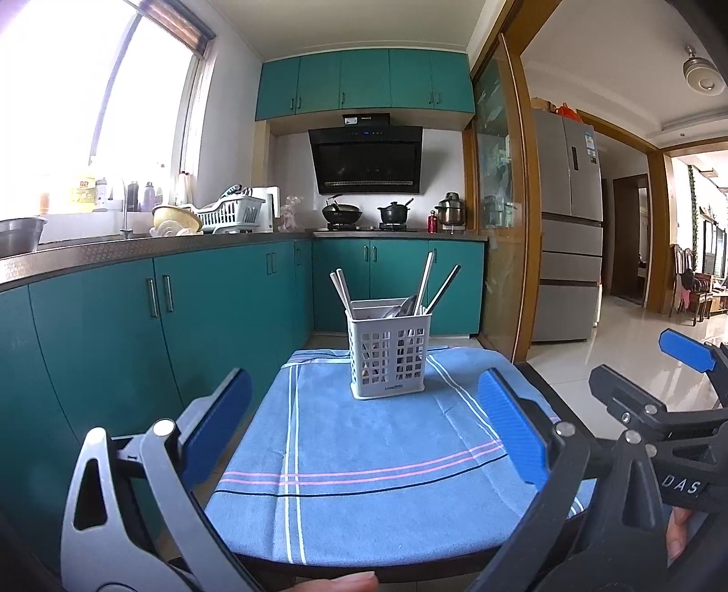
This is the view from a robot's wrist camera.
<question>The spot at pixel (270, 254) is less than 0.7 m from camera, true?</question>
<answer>No</answer>
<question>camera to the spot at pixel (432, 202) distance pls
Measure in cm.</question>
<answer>238.4 cm</answer>
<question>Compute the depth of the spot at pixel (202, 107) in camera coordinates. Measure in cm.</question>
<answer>126.2 cm</answer>
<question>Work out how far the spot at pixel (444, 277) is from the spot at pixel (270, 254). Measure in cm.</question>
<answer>124.3 cm</answer>
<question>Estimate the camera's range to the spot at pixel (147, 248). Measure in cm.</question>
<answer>51.6 cm</answer>
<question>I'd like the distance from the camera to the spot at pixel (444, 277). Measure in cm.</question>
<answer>198.4 cm</answer>
